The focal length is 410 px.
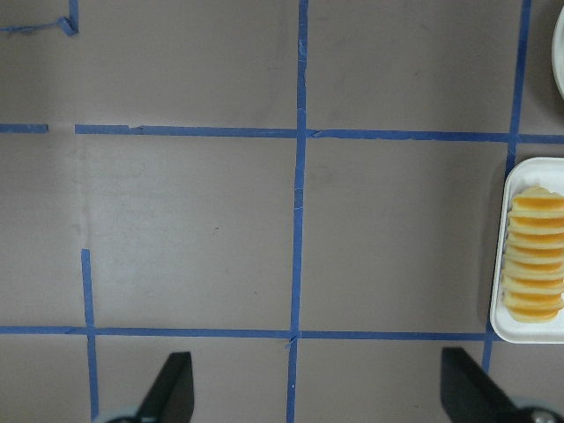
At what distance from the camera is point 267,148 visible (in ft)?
1.502

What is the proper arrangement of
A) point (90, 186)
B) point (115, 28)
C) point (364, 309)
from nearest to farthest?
point (115, 28) < point (90, 186) < point (364, 309)

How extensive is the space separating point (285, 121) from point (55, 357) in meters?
0.400

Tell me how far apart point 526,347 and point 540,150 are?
0.242 meters

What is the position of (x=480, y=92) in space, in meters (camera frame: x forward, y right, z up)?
(0.448, 0.217, 0.133)

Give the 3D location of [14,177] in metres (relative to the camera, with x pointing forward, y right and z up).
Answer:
(0.461, -0.304, 0.040)

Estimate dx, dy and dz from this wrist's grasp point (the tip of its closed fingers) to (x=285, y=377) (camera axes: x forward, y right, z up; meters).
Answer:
(0.349, -0.009, -0.147)

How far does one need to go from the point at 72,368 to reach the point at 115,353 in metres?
0.059

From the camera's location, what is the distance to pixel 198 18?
0.432 m

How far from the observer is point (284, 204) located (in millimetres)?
470

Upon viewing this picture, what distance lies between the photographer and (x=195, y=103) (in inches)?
17.64

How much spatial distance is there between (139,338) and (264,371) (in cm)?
15.8

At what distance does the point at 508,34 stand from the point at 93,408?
0.656m

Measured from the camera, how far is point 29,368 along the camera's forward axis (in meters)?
0.504

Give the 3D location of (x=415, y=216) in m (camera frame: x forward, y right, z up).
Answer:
(0.473, 0.153, -0.004)

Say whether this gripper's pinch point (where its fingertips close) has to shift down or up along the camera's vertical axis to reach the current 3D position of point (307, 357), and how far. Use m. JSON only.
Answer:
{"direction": "down", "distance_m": 0.120}

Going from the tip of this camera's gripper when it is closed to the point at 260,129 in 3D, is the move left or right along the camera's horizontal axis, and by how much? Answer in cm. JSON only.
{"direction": "left", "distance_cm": 3.7}

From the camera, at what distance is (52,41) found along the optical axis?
43.5 cm

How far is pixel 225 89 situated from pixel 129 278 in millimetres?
246

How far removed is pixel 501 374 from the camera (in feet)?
1.675

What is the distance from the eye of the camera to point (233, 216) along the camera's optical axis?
1.547ft

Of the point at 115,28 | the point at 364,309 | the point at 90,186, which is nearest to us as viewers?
the point at 115,28

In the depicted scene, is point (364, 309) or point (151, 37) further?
point (364, 309)

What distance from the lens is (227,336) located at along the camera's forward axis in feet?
1.638

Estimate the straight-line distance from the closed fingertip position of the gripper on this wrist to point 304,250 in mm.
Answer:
320

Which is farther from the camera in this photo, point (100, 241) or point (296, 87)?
point (100, 241)

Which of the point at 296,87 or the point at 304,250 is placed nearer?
the point at 296,87
